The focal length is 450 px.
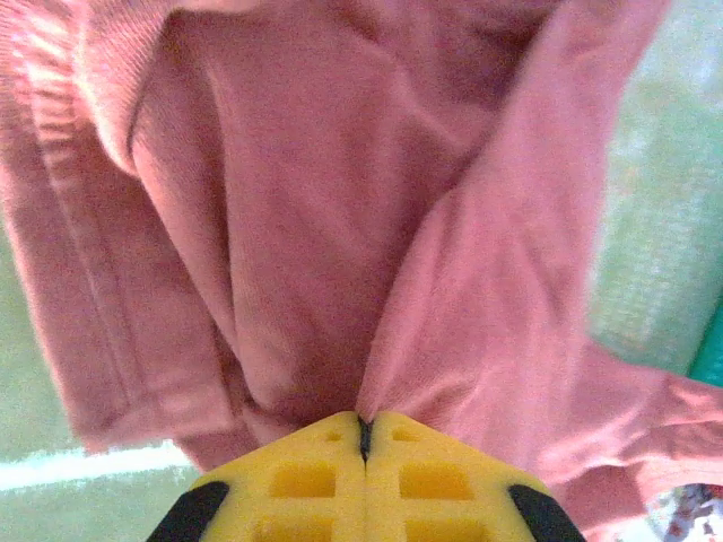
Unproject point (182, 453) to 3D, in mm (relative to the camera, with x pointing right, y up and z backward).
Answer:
(-54, -55, -132)

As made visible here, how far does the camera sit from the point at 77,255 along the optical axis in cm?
9.8

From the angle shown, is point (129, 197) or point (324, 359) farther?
point (324, 359)

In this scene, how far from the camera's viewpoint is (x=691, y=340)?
0.431 m

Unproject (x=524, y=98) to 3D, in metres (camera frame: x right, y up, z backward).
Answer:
(0.058, 0.061, -0.157)

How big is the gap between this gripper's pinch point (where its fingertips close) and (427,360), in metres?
0.036

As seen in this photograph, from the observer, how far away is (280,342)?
0.386 ft

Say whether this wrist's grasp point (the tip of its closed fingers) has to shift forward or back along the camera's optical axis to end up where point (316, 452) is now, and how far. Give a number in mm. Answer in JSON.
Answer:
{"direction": "back", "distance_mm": 22}

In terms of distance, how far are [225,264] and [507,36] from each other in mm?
132

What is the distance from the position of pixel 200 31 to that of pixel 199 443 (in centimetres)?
10.7

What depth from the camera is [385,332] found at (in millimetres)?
117

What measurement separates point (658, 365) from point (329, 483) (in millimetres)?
416

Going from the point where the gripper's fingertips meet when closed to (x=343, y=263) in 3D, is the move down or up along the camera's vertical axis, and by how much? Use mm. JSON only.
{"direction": "up", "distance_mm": 32}

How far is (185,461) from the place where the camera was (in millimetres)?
134

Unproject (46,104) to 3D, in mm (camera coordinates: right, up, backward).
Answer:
(-63, 33, -88)

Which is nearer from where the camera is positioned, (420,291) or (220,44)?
(220,44)

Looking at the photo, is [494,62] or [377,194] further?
[494,62]

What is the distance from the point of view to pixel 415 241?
130mm

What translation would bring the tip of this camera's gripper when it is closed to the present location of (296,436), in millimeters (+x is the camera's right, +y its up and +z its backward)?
(-13, 0, 16)

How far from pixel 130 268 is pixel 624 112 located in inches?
9.63

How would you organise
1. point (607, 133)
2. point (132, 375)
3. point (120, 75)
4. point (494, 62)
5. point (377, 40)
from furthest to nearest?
point (607, 133), point (494, 62), point (377, 40), point (132, 375), point (120, 75)

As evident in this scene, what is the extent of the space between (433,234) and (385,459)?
76mm

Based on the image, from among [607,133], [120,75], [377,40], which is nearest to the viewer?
[120,75]

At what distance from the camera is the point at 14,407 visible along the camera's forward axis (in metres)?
0.103

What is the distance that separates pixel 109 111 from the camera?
3.53 inches

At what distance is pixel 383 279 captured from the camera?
0.426ft

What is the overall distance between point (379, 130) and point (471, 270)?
2.07 inches
